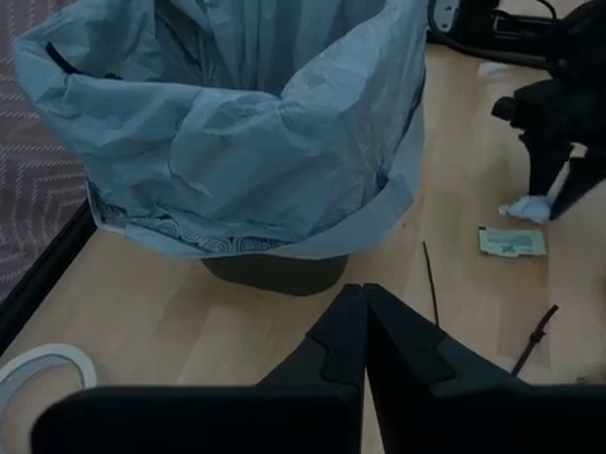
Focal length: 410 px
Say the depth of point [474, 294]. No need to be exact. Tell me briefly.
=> In this image, the depth of point [474, 294] is roughly 37 cm.
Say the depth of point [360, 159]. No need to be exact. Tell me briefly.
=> In this image, the depth of point [360, 159] is roughly 22 cm.
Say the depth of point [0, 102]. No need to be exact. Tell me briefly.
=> In this image, the depth of point [0, 102] is roughly 96 cm.
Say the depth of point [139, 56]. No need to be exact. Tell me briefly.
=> In this image, the depth of point [139, 56] is roughly 31 cm.
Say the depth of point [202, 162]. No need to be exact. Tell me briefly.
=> In this image, the depth of point [202, 162] is roughly 22 cm.
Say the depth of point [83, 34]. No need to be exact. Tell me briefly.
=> In this image, the depth of point [83, 34] is roughly 25 cm.
